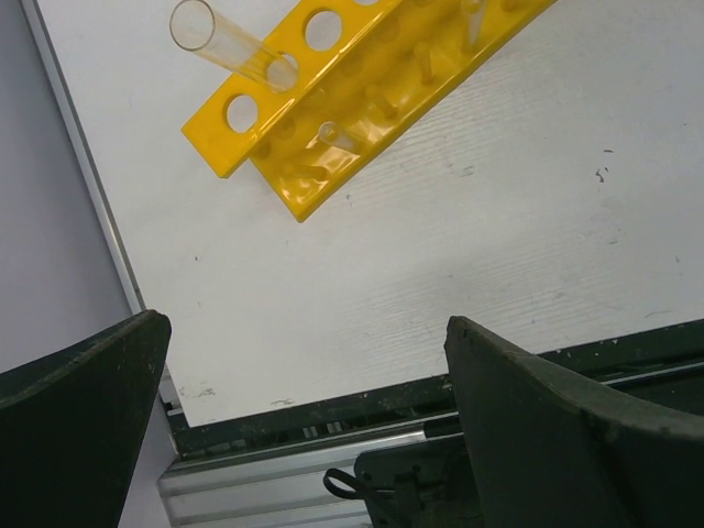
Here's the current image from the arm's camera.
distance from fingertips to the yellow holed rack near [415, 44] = 24.2 centimetres.
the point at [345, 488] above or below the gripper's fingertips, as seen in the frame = Below.
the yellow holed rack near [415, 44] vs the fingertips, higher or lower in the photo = Higher.
